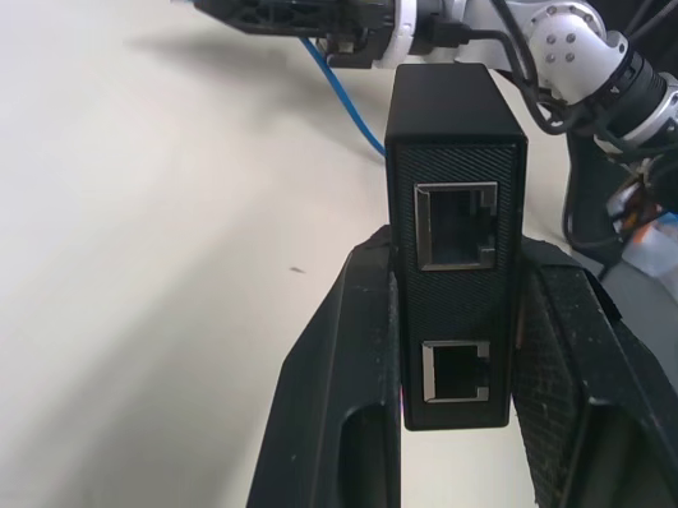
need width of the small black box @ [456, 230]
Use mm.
20 mm.

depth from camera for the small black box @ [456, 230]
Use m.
0.079 m.

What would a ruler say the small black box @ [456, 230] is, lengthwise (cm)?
7.4 cm.

